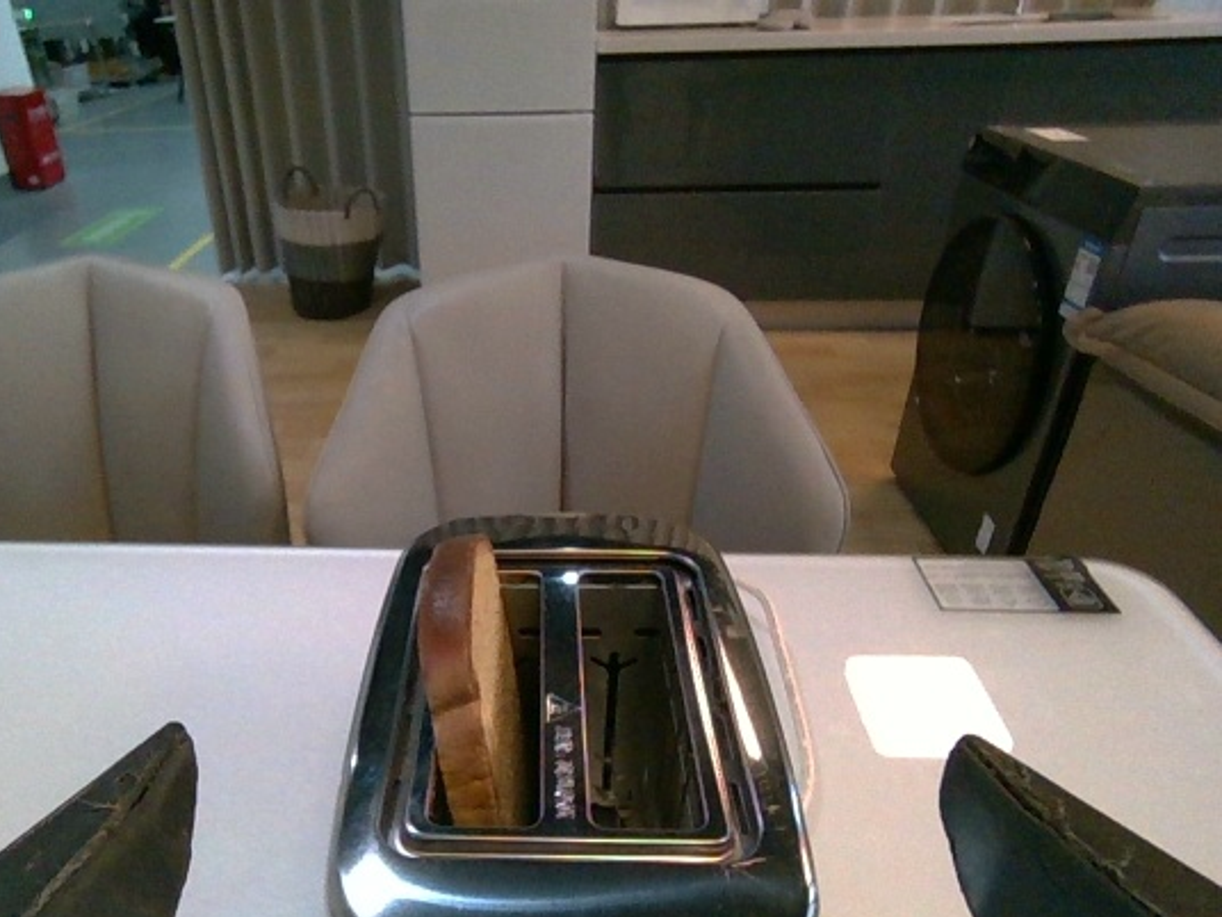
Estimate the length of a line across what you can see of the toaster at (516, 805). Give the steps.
Real size ~ 15.4 cm
Edges: (338, 805), (801, 805)
Size in pixels = 801 - 338 = 463 px
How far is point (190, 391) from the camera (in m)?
0.942
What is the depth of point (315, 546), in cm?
84.7
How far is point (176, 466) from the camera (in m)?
0.974
